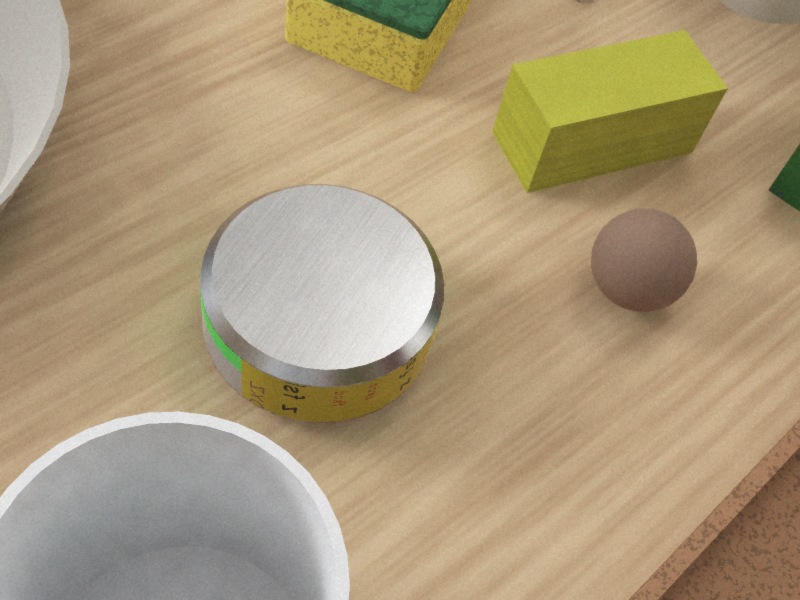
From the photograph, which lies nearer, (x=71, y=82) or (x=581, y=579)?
(x=581, y=579)

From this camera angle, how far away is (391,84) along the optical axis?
45.2cm

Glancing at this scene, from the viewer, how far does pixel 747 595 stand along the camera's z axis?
34.3 centimetres

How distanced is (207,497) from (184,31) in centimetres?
24.5

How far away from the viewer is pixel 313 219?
0.36 meters

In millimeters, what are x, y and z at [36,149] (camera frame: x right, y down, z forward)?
(-126, -52, 353)

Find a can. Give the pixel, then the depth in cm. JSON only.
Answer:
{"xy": [320, 302], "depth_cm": 34.6}

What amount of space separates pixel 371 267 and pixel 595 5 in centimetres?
22.5

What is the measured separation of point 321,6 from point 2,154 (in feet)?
0.47

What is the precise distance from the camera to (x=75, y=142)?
41.4cm

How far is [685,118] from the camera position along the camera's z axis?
1.410ft

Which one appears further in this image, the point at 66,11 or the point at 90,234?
the point at 66,11

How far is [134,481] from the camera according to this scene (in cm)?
27.7

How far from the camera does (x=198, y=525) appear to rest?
31.1cm

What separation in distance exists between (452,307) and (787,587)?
0.504 ft

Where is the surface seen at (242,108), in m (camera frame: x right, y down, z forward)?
(-0.067, -0.082, 0.436)

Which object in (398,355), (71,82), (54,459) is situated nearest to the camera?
(54,459)

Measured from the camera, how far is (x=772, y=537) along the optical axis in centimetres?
35.6
